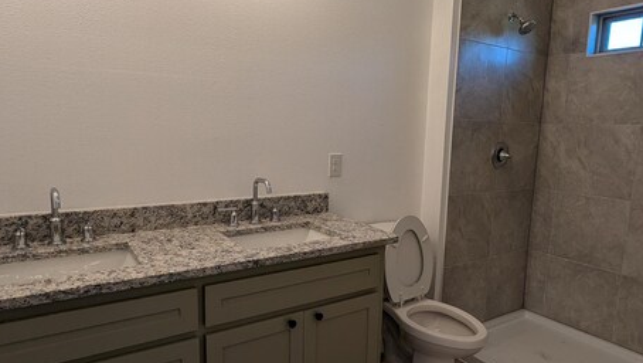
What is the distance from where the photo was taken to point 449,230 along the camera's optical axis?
8.15 feet

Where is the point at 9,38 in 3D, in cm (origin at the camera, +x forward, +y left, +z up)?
(144, 105, 48)

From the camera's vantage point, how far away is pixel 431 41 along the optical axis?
2.45 meters

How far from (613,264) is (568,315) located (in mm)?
473

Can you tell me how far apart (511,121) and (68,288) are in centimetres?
254

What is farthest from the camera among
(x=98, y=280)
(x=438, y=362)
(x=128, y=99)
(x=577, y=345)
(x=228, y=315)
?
(x=577, y=345)

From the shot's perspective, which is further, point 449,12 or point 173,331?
point 449,12

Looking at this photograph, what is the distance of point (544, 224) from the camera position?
2894mm

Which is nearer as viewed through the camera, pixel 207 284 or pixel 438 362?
pixel 207 284

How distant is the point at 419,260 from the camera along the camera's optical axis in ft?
7.60

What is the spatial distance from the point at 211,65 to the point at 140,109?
1.14ft

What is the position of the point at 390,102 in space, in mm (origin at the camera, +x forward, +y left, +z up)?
(2352, -382, 436)

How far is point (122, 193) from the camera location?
5.51ft

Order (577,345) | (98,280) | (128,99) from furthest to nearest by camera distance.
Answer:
(577,345), (128,99), (98,280)

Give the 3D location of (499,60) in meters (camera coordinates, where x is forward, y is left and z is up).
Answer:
(2.55, -1.07, 0.73)

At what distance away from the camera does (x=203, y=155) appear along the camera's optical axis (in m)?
1.84

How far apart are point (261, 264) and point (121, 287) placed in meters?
0.43

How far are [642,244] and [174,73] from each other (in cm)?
270

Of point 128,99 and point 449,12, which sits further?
point 449,12

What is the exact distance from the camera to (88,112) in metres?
1.59

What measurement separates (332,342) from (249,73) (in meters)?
1.20

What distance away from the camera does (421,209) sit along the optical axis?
255 centimetres

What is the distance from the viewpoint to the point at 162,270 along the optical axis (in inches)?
49.8
